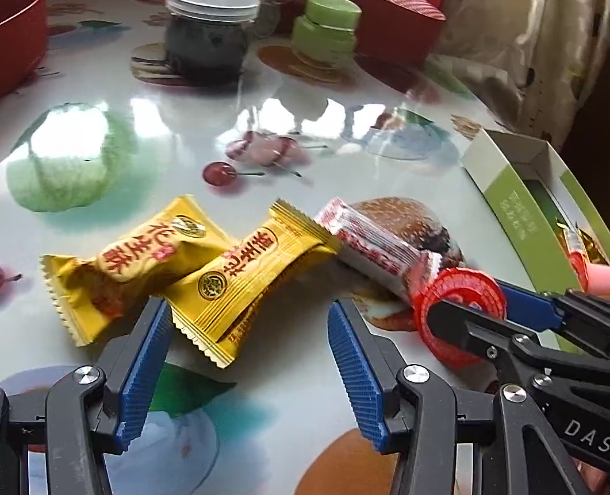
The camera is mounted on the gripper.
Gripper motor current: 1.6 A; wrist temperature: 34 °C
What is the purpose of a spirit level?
A spirit level is used to check whether a surface is horizontal or vertical.
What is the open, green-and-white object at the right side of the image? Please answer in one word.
Box
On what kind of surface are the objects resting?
A glossy, patterned tabletop
What's the camera depth reading for the red lid at (451, 285) in inches? A rough figure will do. Leave out the unit.
6
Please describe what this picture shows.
A gripper with blue-padded fingers is positioned before several wrapped sweets, with containers and an open carton nearby.
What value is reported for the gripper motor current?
1.6 A
Straight-line distance, the red-and-white packet at (371, 244) to the red basket at (376, 3) in inches? A rough figure will do. Leave out the unit.
12
